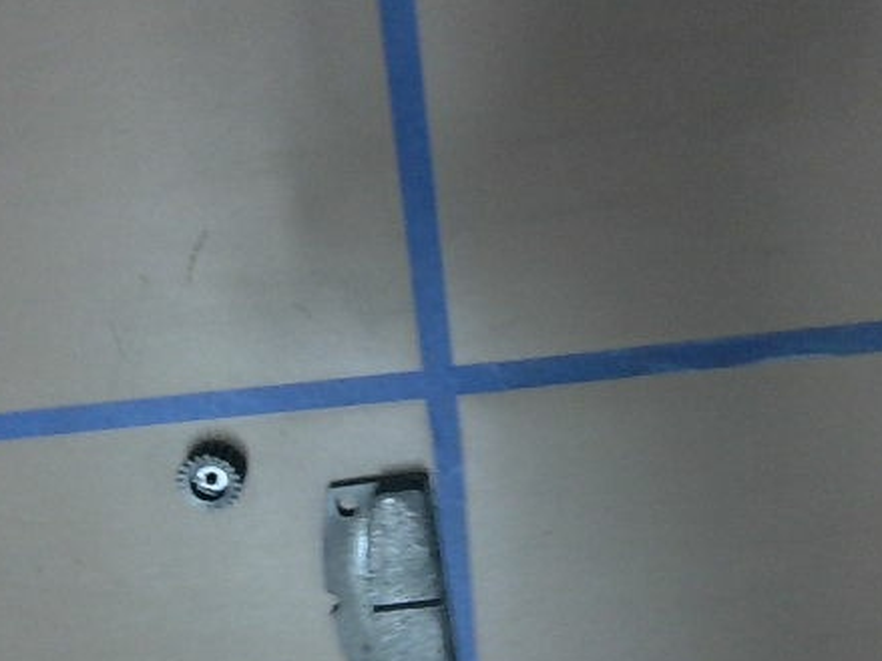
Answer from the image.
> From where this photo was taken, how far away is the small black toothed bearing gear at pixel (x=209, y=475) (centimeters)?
31.0 centimeters
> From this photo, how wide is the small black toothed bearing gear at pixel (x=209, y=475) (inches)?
0.9 inches
